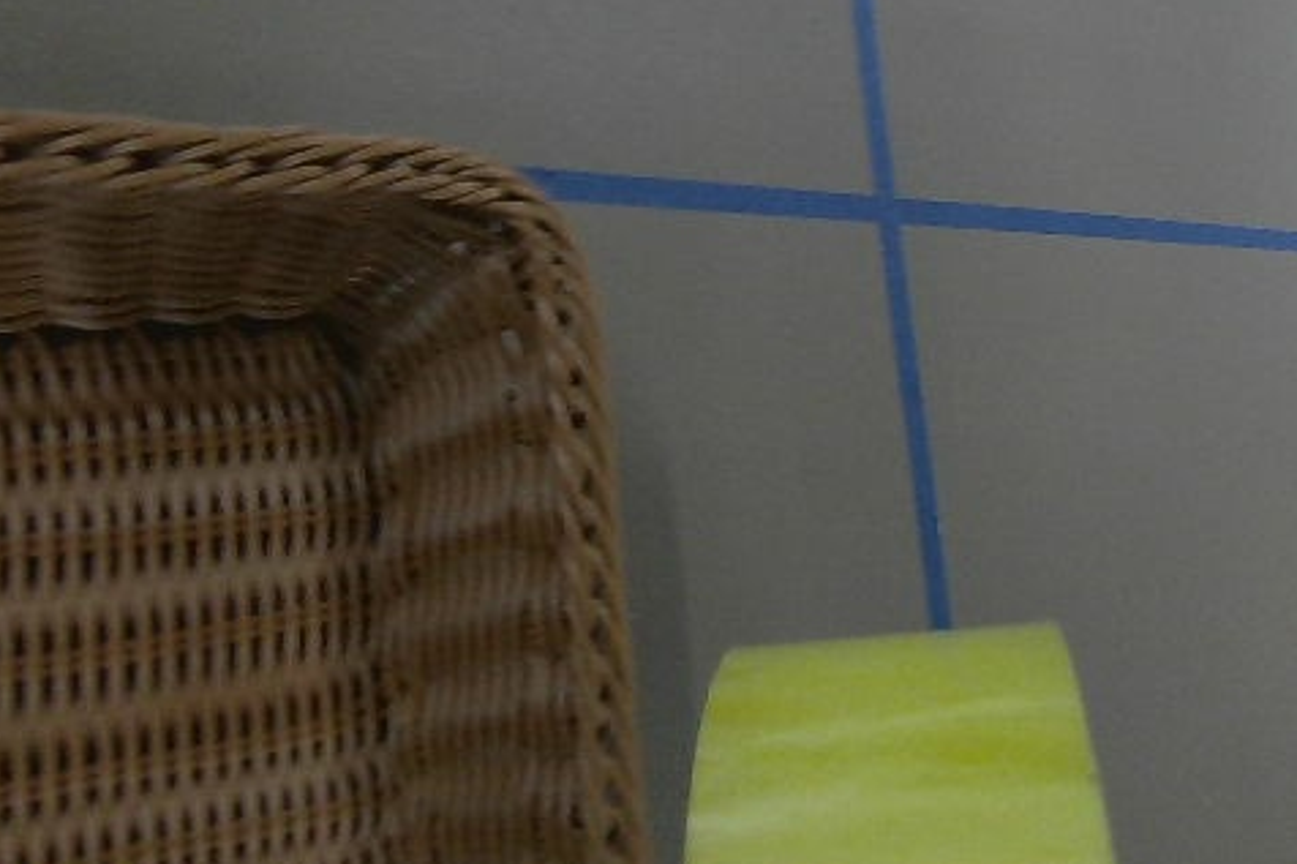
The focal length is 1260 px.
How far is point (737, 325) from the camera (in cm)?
39.8
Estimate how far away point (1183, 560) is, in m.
0.499
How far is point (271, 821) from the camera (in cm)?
27.4
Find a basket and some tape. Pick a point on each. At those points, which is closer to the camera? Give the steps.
Basket: at (282, 592), depth: about 28.8 cm
Tape: at (889, 769), depth: about 15.5 cm
Comparison: 15.5 < 28.8
Closer to the camera: tape
